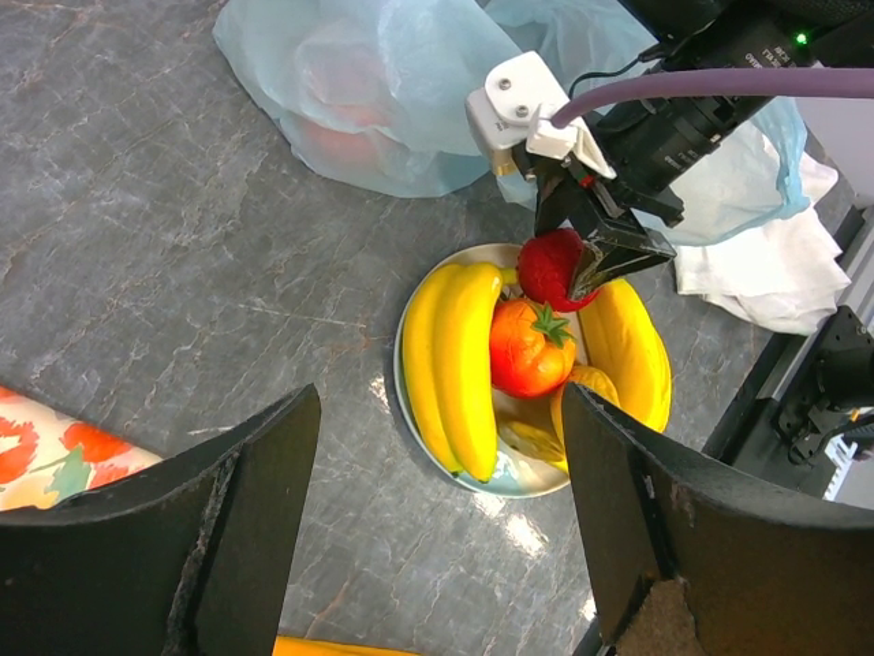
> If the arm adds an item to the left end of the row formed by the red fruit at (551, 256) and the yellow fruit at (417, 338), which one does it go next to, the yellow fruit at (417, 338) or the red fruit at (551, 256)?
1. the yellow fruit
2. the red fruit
1. the yellow fruit
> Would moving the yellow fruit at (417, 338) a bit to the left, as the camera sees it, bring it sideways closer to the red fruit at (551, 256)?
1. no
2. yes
1. no
